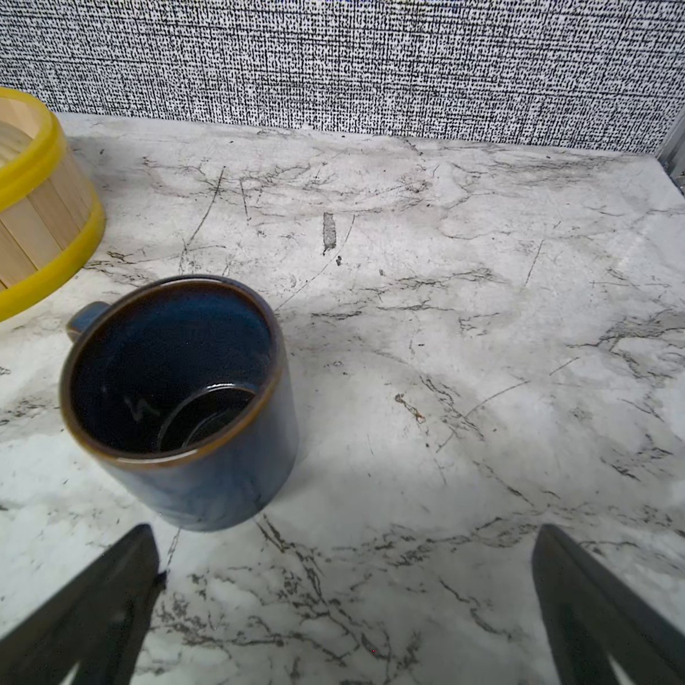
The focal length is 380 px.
the mug located at column 176, row 403 forward distance from tips along the gripper's axis (centimeters) = 7.0
the mug located at column 176, row 403 left-right relation to gripper = left
